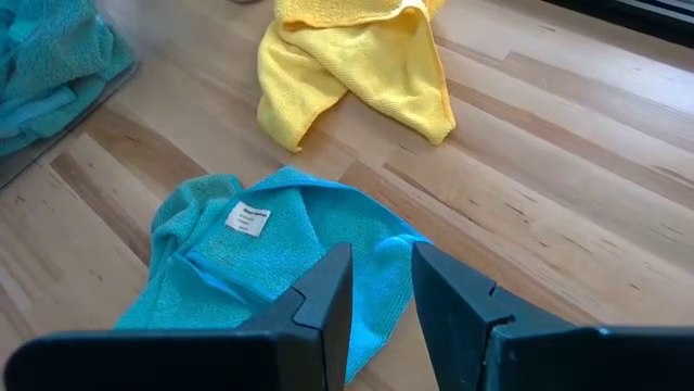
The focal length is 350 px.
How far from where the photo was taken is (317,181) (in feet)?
0.874

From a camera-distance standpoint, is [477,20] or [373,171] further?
[477,20]

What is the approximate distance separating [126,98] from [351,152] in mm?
251

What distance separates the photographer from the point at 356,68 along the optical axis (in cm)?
30.8

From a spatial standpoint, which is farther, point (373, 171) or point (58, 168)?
point (58, 168)

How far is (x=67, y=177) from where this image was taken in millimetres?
327

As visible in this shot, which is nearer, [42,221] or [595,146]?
[595,146]

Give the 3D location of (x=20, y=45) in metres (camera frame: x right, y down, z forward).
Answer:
(-0.280, -0.126, 0.291)

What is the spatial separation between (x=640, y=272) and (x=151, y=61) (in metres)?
0.476

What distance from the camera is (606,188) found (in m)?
0.251

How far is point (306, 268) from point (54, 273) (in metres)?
0.221

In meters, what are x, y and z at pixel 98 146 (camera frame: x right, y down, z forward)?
(-0.249, -0.049, 0.337)

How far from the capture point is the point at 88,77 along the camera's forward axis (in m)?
0.342

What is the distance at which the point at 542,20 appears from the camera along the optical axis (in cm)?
32.3

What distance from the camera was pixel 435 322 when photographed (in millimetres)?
85

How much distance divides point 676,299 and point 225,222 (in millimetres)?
301

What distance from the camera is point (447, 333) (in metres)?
0.077

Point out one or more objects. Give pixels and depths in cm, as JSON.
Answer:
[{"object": "teal towel", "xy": [249, 261], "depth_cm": 23.7}]
